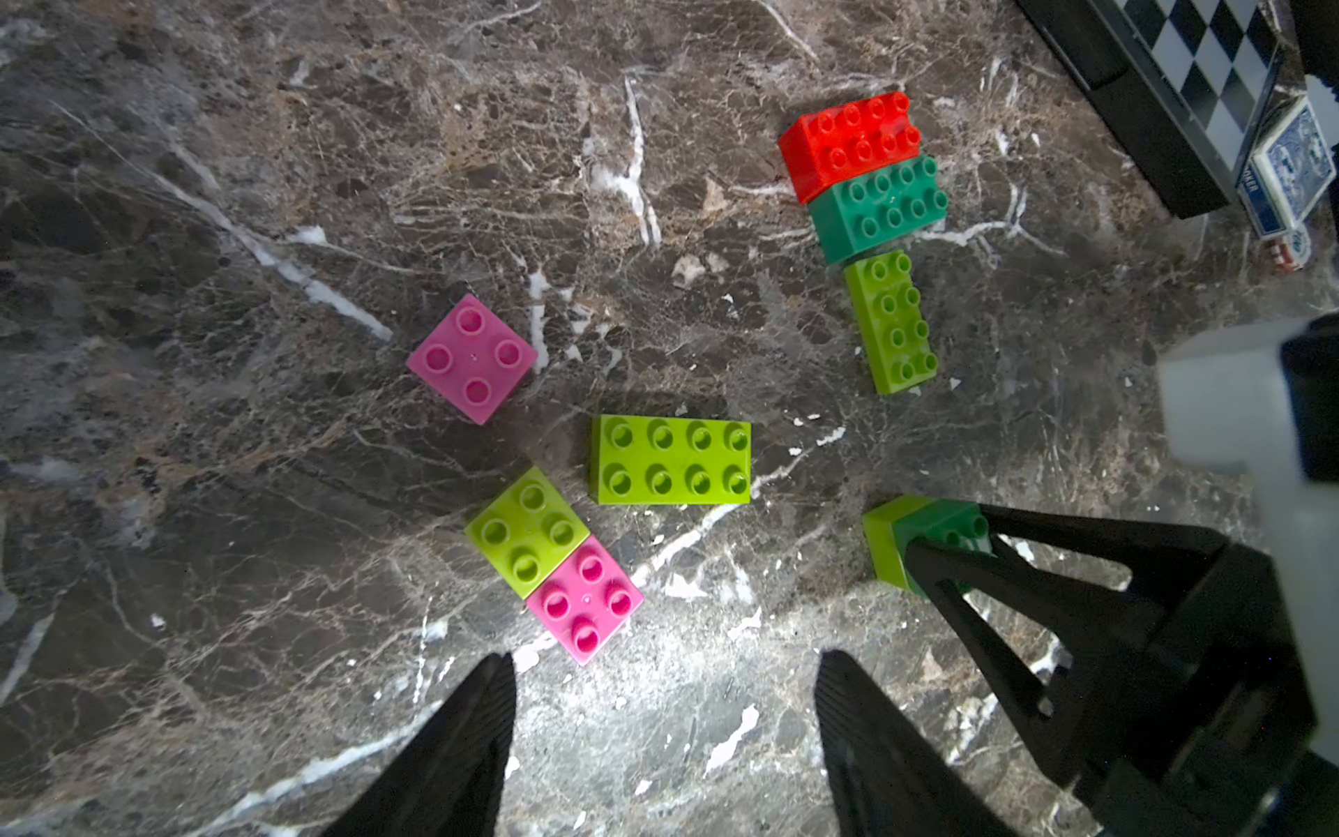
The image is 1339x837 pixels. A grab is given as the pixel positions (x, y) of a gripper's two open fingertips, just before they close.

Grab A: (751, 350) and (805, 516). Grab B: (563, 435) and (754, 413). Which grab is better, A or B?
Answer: B

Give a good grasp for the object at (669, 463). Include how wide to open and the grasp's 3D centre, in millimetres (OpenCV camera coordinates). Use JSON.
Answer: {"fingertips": [[665, 529], [667, 393]], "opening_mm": 53, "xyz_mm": [4, 21, 197]}

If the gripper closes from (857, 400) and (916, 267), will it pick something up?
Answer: Yes

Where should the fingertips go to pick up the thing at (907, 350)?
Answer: [[847, 336], [926, 310]]

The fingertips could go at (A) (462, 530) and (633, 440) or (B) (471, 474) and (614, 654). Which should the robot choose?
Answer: B

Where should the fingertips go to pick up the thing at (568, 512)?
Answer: [[467, 477], [626, 640]]

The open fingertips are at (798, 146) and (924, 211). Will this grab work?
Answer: No

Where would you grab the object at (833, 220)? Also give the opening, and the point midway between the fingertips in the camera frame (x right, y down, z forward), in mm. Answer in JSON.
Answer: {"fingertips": [[830, 101], [883, 266]], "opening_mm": 82, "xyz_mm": [101, -106, 239]}

